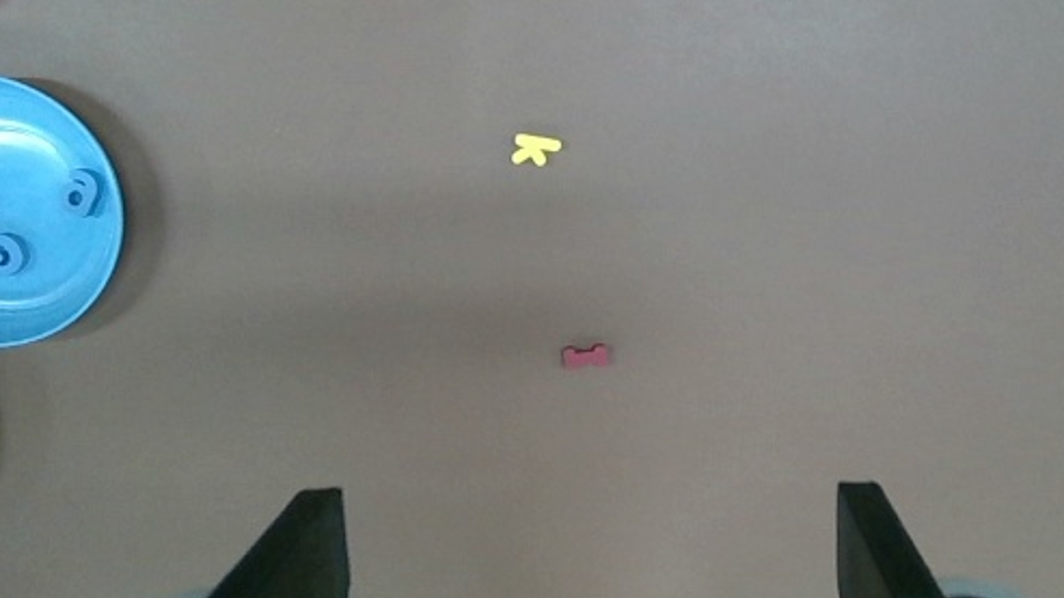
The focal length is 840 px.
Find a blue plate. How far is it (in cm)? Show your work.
Pixel: (33, 186)
Opposite edges: (36, 91), (36, 340)
Span in pixels = 340 - 91 = 249 px
True span ≈ 18.0 cm
Depth = focal length * true span / span in pixels = 840 * 18.0 / 249 = 60.7 cm
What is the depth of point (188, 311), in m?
0.628
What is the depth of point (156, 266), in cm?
62.3
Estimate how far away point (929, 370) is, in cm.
64.6
